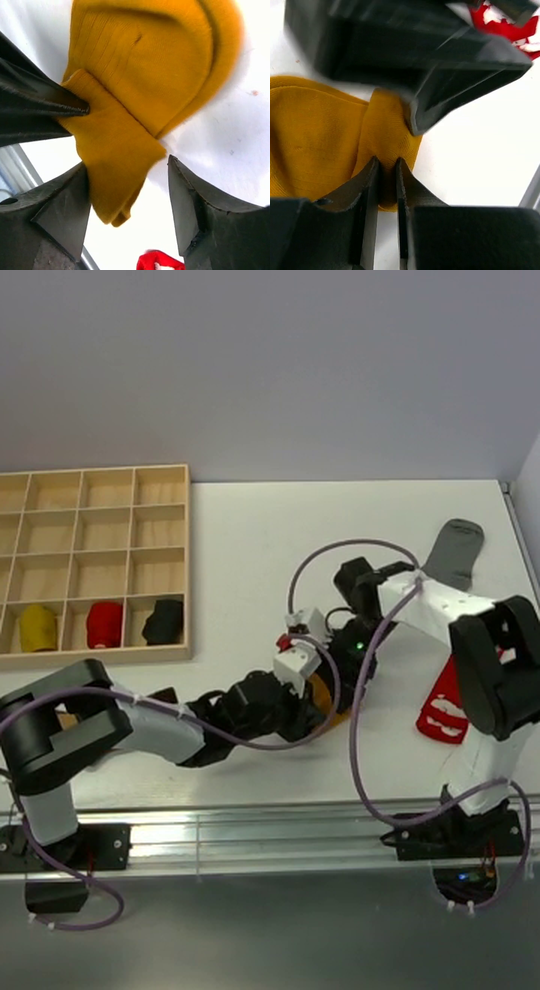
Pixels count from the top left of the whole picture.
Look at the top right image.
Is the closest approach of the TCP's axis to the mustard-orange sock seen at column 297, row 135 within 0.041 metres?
No.

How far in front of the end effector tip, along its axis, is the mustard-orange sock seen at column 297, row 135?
About 1.4 centimetres.

